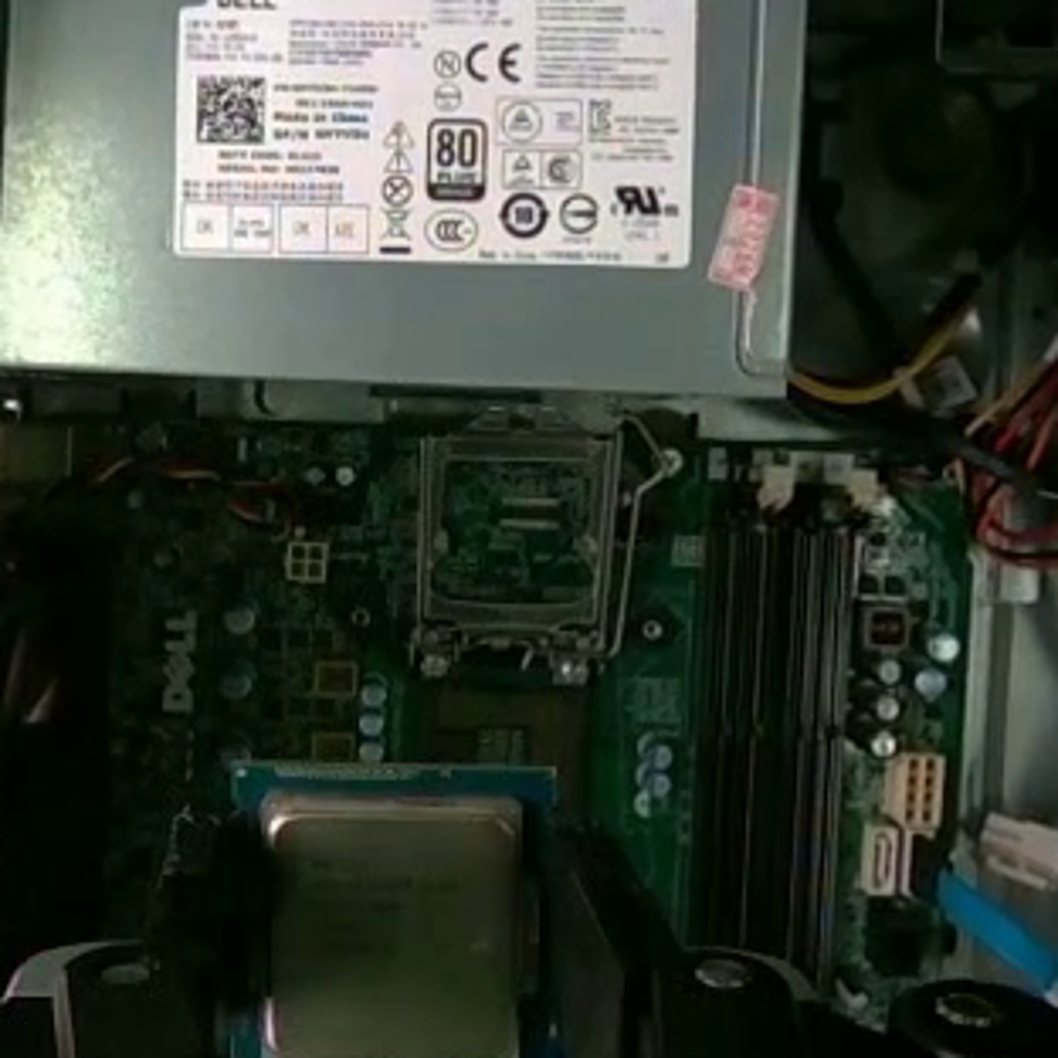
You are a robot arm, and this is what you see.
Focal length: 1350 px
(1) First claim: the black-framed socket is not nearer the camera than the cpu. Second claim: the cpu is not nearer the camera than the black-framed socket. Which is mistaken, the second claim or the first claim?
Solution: The second claim.
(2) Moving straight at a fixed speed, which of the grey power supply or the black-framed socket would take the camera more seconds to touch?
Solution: The black-framed socket.
